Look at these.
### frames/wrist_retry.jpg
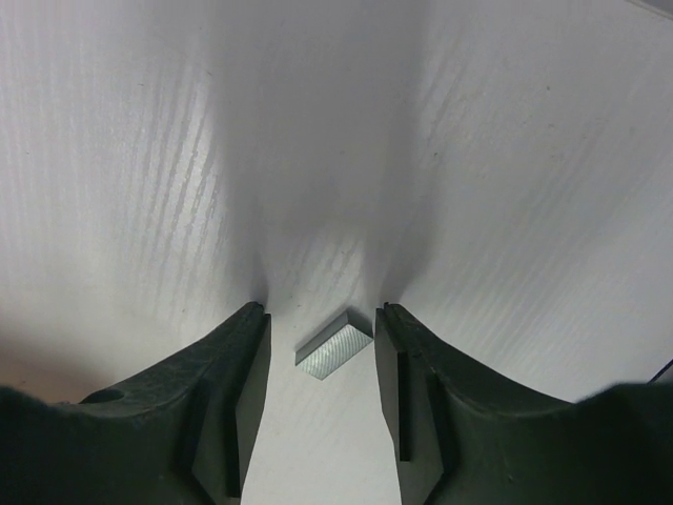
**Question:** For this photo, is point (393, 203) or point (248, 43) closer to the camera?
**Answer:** point (248, 43)

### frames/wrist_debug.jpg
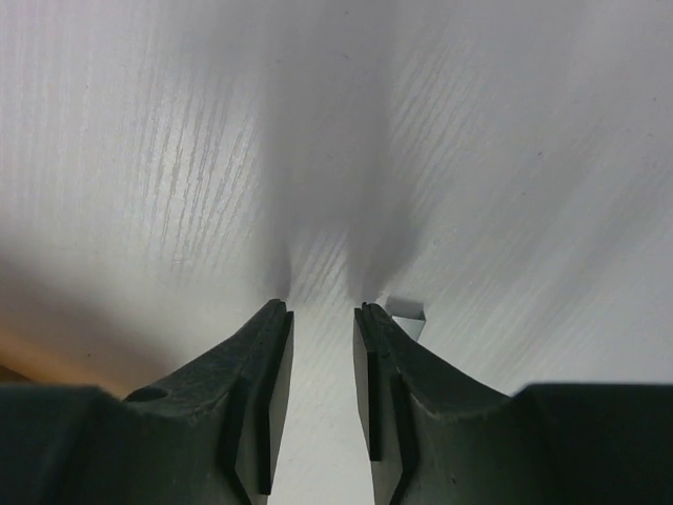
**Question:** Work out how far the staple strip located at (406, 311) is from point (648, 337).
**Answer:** 0.095m

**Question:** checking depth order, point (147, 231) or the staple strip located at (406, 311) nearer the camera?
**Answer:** point (147, 231)

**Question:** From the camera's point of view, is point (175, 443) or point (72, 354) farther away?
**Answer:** point (72, 354)

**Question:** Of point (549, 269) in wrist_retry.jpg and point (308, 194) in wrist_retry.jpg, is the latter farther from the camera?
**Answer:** no

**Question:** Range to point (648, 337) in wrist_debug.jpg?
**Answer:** 0.171m

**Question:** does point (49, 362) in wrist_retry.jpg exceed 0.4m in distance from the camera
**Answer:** no

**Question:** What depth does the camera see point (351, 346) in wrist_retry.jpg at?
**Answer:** 0.158m

